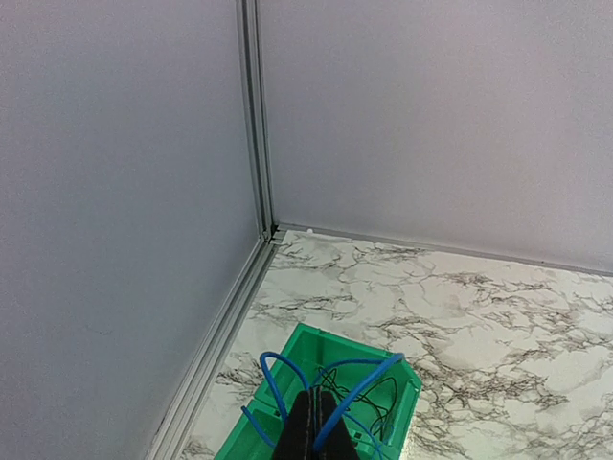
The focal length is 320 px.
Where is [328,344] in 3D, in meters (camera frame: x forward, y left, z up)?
(0.401, -0.020, -0.139)

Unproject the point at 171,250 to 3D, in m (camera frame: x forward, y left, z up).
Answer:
(0.410, 0.191, -0.019)

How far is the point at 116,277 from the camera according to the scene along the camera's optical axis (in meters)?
0.310

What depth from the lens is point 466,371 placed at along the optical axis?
0.421 m

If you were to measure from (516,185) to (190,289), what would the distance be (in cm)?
60.9

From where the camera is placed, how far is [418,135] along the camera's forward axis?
0.530 m

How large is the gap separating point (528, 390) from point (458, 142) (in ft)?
1.411

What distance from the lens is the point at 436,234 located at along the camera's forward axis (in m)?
0.645

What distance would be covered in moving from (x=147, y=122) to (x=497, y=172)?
0.571m

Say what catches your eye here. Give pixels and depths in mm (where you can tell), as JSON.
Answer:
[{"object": "looped blue cable", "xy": [364, 383]}, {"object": "green bin", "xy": [312, 333], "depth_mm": 403}]

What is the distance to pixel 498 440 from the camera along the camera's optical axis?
329mm

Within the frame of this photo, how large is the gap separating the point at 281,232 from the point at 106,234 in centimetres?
44.7

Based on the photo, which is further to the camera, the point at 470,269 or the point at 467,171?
the point at 470,269

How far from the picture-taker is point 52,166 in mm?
208

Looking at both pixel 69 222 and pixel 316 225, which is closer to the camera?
pixel 69 222

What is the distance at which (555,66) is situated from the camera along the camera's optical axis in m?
0.380

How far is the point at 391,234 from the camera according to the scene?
2.209ft

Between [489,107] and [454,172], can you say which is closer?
[489,107]
